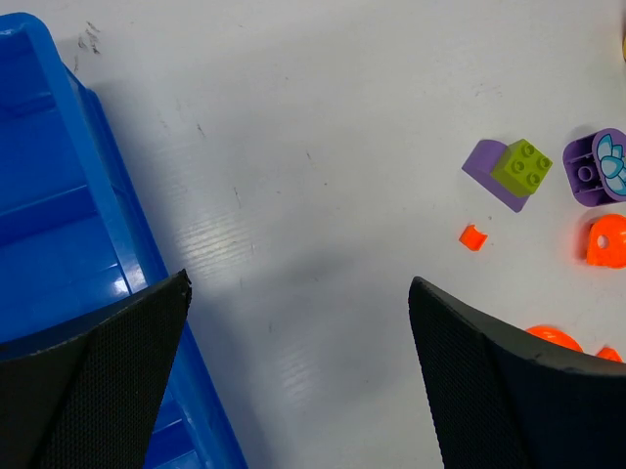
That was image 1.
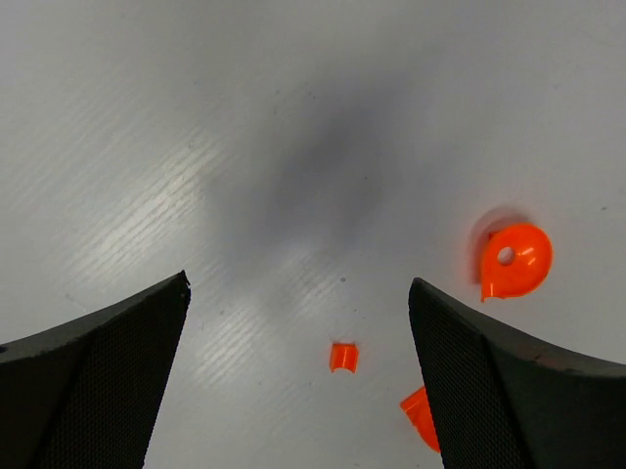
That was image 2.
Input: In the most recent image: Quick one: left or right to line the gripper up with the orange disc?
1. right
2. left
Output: 1.
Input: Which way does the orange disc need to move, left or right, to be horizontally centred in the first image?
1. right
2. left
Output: 2.
